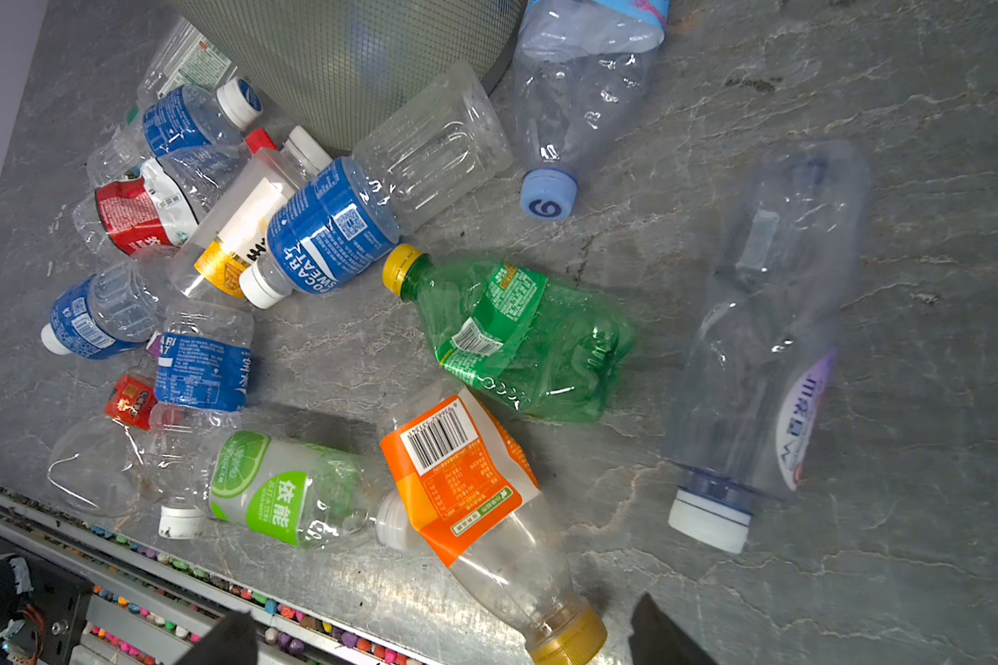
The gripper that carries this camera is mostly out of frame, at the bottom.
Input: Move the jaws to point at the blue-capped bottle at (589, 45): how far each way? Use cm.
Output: 8.9cm to the right and 13.6cm up, then it's aligned.
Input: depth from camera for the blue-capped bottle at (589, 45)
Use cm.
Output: 26.4cm from the camera.
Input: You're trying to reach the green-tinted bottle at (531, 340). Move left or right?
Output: Right.
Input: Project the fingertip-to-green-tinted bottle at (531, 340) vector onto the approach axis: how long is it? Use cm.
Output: About 17.4cm along the axis.
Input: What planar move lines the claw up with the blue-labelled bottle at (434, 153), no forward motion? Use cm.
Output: About 0.2cm to the left and 8.2cm up.
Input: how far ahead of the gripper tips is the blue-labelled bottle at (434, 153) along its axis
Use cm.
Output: That'd be 26.2cm.
